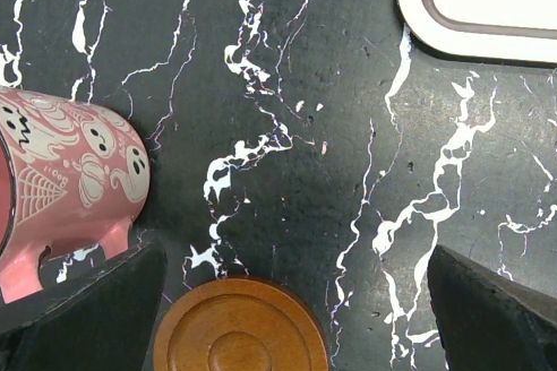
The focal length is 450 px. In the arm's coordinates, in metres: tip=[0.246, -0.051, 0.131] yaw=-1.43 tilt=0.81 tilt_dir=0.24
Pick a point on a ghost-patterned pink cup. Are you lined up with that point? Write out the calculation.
Ghost-patterned pink cup: pixel (48, 172)
Going straight down, the gripper lands at: (318, 216)
Offset right in the image: about -0.102 m
Offset up in the image: about 0.028 m
Image right, in the arm's axes = (cos(yaw), sin(yaw)) = (cos(-1.43), sin(-1.43)) = (0.140, -0.990)
Image up, in the arm's axes = (-sin(yaw), cos(yaw)) = (0.990, 0.140)
Move = offset right * image right + offset up * image up = -0.102 * (0.140, -0.990) + 0.028 * (0.990, 0.140) = (0.013, 0.105) m
Target = tip + move = (0.246, -0.051) + (0.013, 0.105) = (0.259, 0.054) m
Distance to move = sqrt(0.013^2 + 0.105^2) = 0.106 m
Lined up (within 0.02 m)? 0.106 >= 0.02, so no
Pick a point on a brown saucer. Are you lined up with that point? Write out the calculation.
Brown saucer: pixel (241, 359)
Going straight down, the gripper lands at: (318, 216)
Offset right in the image: about -0.047 m
Offset up in the image: about -0.089 m
Image right, in the arm's axes = (cos(yaw), sin(yaw)) = (cos(-1.43), sin(-1.43)) = (0.140, -0.990)
Image up, in the arm's axes = (-sin(yaw), cos(yaw)) = (0.990, 0.140)
Move = offset right * image right + offset up * image up = -0.047 * (0.140, -0.990) + (-0.089) * (0.990, 0.140) = (-0.095, 0.034) m
Target = tip + move = (0.246, -0.051) + (-0.095, 0.034) = (0.151, -0.017) m
Distance to move = sqrt((-0.095)^2 + 0.034^2) = 0.101 m
Lined up (within 0.02 m)? 0.101 >= 0.02, so no
